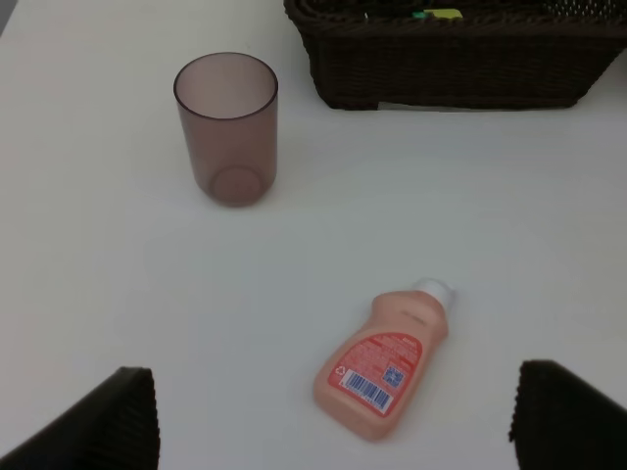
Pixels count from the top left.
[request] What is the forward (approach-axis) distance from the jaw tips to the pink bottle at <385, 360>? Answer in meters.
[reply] about 0.203m
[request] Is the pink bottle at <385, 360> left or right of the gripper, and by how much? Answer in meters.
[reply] 0.039m to the right
